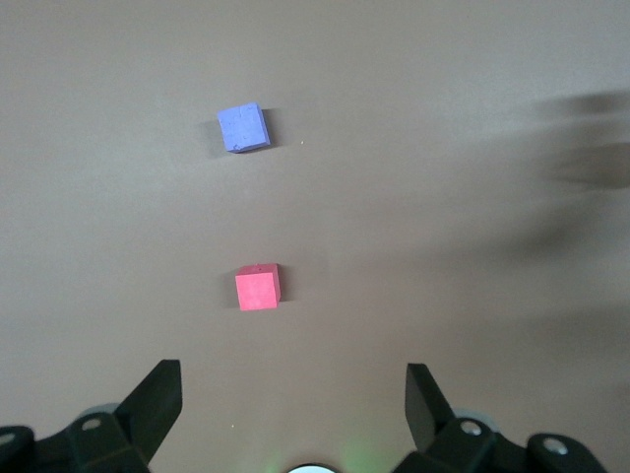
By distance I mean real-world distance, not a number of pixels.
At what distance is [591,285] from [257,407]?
0.64 m

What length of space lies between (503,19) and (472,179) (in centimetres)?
25.1

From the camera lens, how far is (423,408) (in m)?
0.13

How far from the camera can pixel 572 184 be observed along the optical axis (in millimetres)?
636

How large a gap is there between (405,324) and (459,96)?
1.298 ft

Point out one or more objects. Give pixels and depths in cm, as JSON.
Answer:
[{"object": "purple cube", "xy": [244, 127], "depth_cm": 56.5}, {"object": "red-pink cube", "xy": [258, 289], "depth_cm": 60.8}]

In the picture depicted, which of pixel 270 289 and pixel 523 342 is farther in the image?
pixel 523 342

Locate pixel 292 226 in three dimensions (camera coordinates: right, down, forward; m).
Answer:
(-0.043, -0.025, 0.650)

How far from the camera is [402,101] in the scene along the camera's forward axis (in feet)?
2.01

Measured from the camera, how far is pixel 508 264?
2.167ft

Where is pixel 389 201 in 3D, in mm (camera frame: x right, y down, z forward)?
(120, -66, 642)

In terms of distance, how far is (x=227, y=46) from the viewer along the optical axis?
23.59 inches

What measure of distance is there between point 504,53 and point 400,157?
22.8cm

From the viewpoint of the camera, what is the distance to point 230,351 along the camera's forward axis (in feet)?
2.27

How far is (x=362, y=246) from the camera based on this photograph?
656mm

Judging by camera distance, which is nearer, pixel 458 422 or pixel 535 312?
pixel 458 422

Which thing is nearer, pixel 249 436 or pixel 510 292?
pixel 510 292

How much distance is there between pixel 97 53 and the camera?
23.67 inches
